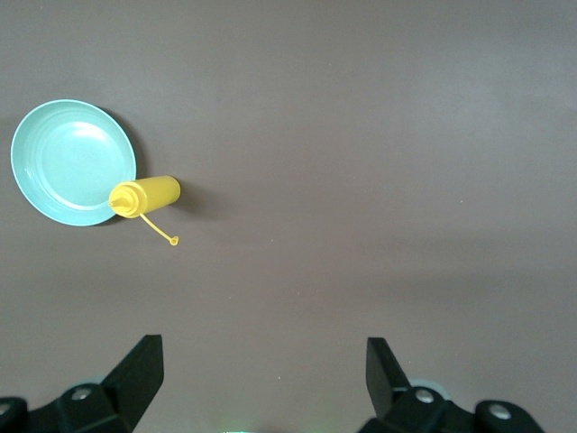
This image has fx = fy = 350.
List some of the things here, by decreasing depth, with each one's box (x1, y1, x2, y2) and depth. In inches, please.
turquoise plate: [11, 99, 136, 226], 22.4 in
yellow squeeze bottle: [109, 176, 180, 245], 17.0 in

